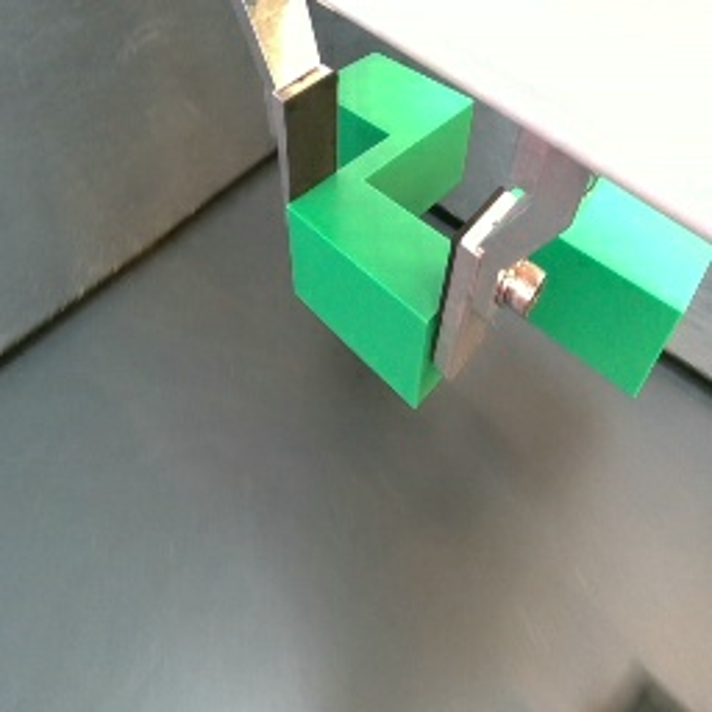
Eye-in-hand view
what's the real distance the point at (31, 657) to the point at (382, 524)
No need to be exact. 14 cm.
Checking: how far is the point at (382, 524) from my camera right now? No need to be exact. 19 cm.
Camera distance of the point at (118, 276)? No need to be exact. 25 cm.
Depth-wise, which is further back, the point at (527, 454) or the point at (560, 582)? The point at (527, 454).
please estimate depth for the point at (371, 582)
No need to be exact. 18 cm.
